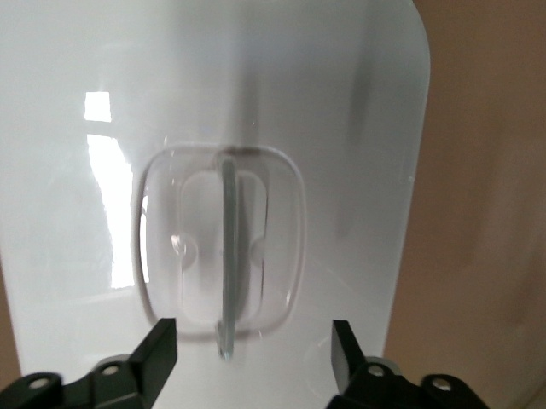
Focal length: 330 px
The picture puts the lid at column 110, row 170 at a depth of 19 centimetres.
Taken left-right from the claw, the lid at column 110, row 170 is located 9 centimetres to the left.
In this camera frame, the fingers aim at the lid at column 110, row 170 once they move up.
